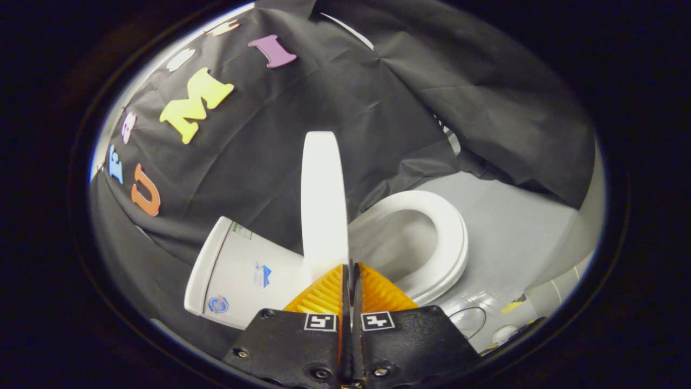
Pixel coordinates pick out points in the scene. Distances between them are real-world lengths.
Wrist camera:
Going straight from the spot at (290,292) to the spot at (461,259) covers 41.9 cm.
The z-distance from the camera to the tank seen at (237,275) is 29.0 cm.
The depth gap between the spot at (445,100) and the farther spot at (224,209) is 21.2 cm.
Measured from the camera, the farther of the spot at (381,181) and the spot at (424,109) is the spot at (381,181).
Checking the spot at (417,299) against the spot at (290,292), the farther from the camera turns out to be the spot at (290,292).
The spot at (461,259) sits 27.4 cm from the camera.
